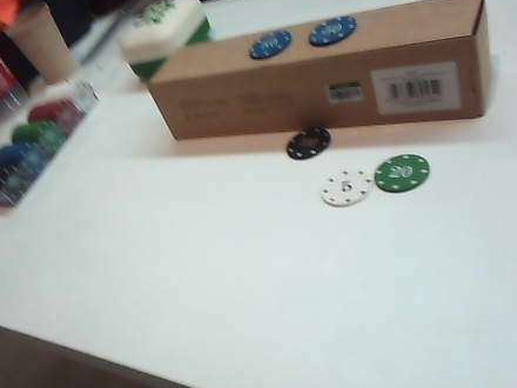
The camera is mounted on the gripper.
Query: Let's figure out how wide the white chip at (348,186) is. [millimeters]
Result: 37 mm.
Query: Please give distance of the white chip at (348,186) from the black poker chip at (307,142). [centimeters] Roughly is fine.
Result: 7 cm.
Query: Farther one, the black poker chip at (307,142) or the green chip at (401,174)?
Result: The black poker chip.
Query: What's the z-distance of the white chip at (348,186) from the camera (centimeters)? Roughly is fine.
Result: 41 cm.
